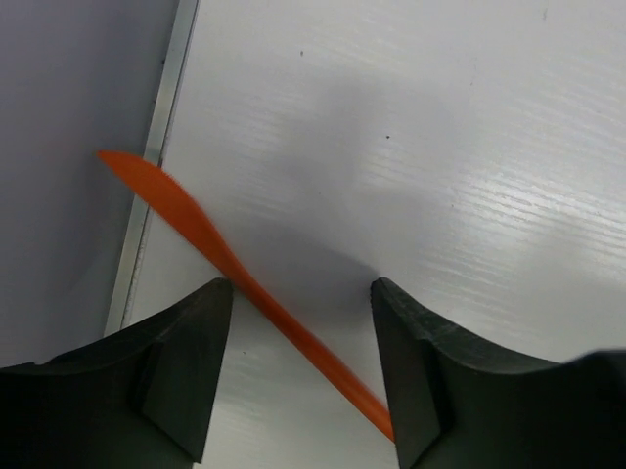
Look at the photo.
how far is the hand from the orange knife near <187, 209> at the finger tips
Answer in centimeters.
My estimate: 5.1cm.
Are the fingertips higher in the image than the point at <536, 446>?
Yes.
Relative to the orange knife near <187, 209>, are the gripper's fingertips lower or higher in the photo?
The gripper's fingertips are lower in the photo.
